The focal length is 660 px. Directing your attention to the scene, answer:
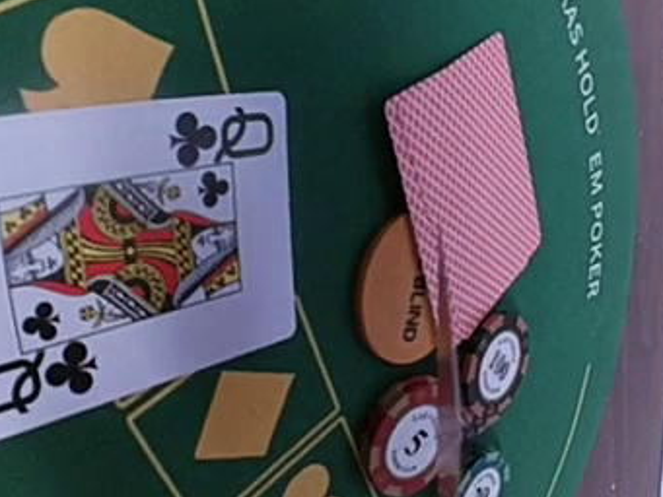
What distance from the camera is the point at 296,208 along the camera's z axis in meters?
0.168

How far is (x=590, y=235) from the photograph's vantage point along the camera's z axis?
0.286m

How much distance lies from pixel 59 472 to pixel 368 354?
9.8 cm

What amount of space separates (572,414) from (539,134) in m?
0.152

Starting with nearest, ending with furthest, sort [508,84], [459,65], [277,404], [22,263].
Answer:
[22,263] → [277,404] → [459,65] → [508,84]

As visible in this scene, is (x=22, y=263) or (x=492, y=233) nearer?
(x=22, y=263)

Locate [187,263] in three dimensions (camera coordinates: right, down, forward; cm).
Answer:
(-3.3, 0.3, 14.9)

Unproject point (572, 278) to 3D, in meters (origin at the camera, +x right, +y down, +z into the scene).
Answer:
(0.107, 0.014, 0.280)

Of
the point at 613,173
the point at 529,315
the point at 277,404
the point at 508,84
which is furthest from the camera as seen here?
the point at 613,173

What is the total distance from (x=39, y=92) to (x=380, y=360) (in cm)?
12.6

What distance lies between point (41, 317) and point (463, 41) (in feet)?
0.486

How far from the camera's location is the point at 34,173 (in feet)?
0.396

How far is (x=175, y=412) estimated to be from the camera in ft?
0.503

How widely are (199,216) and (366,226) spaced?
55 mm

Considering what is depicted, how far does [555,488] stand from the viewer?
0.312m

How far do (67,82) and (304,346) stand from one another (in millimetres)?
93

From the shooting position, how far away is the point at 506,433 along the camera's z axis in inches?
10.43

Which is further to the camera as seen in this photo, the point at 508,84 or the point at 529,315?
the point at 529,315

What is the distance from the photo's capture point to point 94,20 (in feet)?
0.401

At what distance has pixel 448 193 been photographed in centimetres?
20.2

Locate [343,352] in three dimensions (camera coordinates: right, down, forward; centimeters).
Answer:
(0.3, 3.0, 18.8)

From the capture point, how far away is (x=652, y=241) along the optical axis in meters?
0.356

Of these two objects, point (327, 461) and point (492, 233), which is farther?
point (492, 233)
